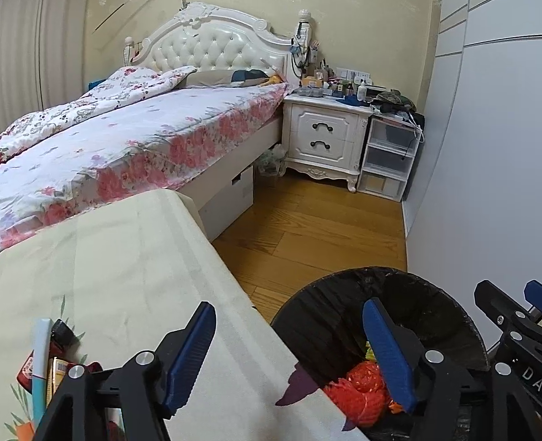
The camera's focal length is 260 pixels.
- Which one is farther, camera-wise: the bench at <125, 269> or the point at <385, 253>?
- Between the bench at <125, 269> and the point at <385, 253>, the object deeper in the scene is the point at <385, 253>.
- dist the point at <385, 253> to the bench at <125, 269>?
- The bench at <125, 269> lies at a distance from the point at <385, 253> of about 1.18 m.
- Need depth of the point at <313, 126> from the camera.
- From the viewpoint of this photo, the point at <313, 126> is 1.48 m away.
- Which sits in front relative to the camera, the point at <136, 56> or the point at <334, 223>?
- Of the two, the point at <136, 56> and the point at <334, 223>, the one nearest the camera is the point at <334, 223>.
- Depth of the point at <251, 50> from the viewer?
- The point at <251, 50> sits 1.63 m from the camera.
